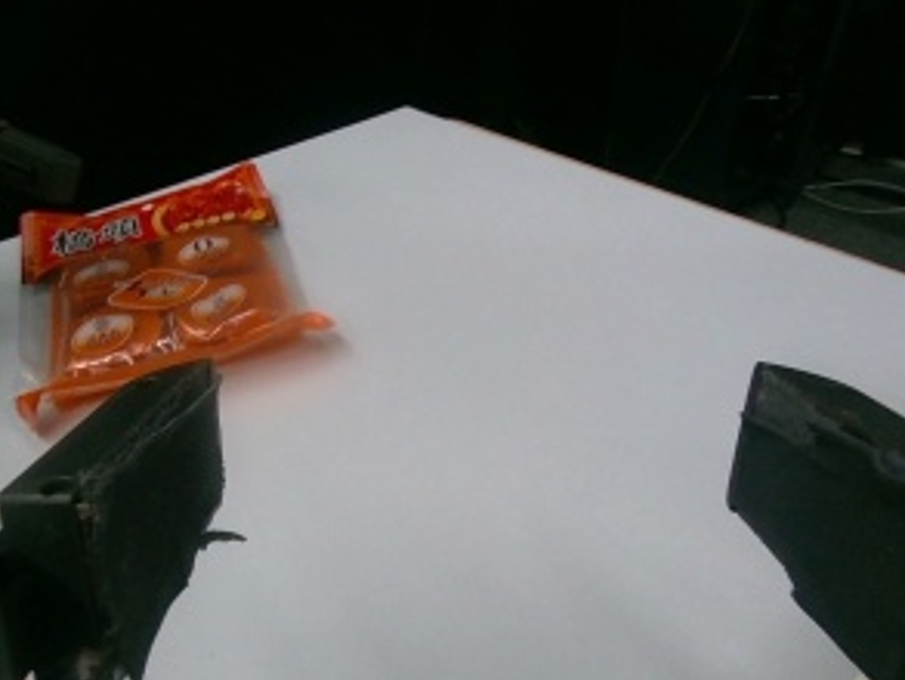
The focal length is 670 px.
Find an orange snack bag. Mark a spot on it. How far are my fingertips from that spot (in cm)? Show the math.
Where the fingertips would meet: at (462, 409), depth ≈ 11.2 cm
Orange snack bag: at (152, 285), depth ≈ 42.3 cm
Forward = object depth - fingertip depth = 42.3 - 11.2 = 31.1 cm
Right of the fingertips ≈ -17.1 cm
Down from the fingertips ≈ -6.0 cm
Total distance = √(forward² + right² + down²) = √(31.1² + (-17.1)² + (-6.0)²) = 36.0 cm
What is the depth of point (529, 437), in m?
0.329
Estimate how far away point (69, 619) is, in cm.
6.6
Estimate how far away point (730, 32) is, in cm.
134.1
